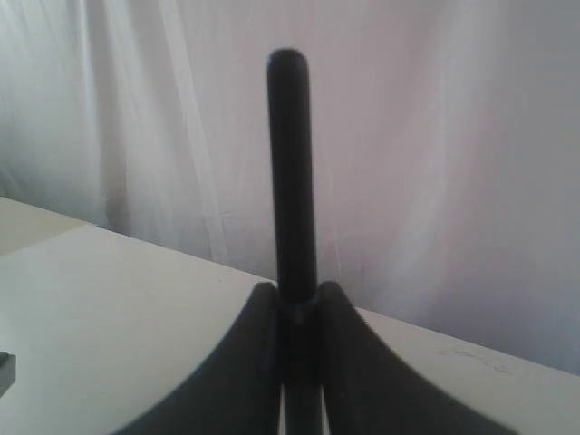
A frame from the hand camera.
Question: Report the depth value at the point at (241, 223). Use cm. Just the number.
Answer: 102.7

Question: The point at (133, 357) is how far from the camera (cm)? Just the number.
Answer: 67.3

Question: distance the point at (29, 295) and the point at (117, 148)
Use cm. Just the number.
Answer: 53.1

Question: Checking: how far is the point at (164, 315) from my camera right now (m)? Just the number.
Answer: 0.778

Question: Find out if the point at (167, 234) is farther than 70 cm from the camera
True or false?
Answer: true

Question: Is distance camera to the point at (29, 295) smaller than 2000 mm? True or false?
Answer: true

